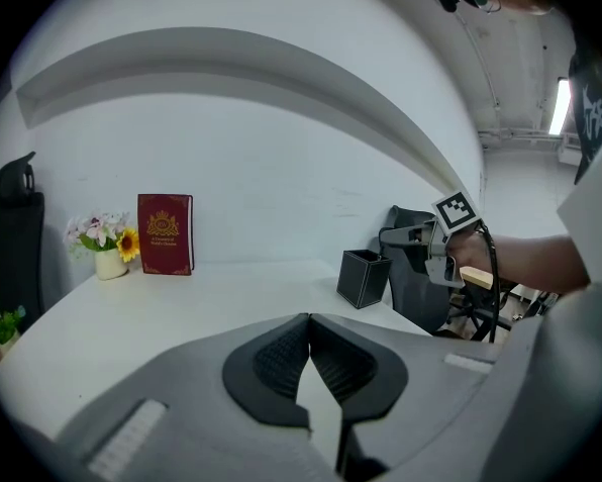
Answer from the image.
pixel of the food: not found
larger camera distance point (441,227) or the holder at pixel (364,277): the holder at pixel (364,277)
